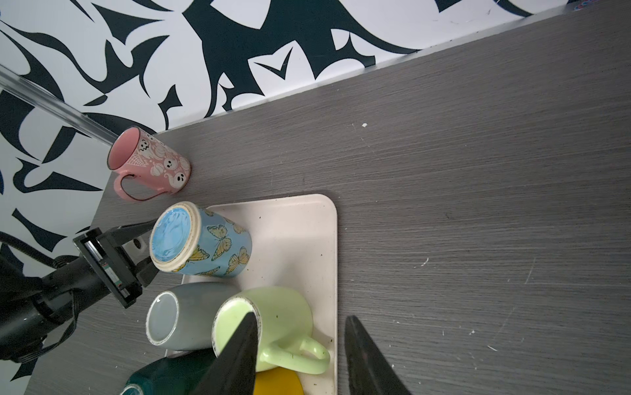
Operator: For a person standing where the camera is and facing the same way, which hand, left or right, is farther from the pink ghost-patterned ceramic mug at (141, 158)?
[A] right [B] left
Robot: A
Operator: Which way should the pink ghost-patterned ceramic mug at (141, 158) be pushed to move it toward the middle of the photo, left or right?
[A] right [B] left
Robot: A
Operator: Suppose someone stood far beyond both objects, looking straight back toward the camera. Which would be nearer to them, the pink ghost-patterned ceramic mug at (141, 158) or the grey ceramic mug at (182, 310)?
[A] the grey ceramic mug [B] the pink ghost-patterned ceramic mug
Robot: B
Operator: In pixel coordinates where y counts downward from the top row, which of the grey ceramic mug at (182, 310) or the pink ghost-patterned ceramic mug at (141, 158) has the larger y value?
[A] the pink ghost-patterned ceramic mug [B] the grey ceramic mug
Robot: B
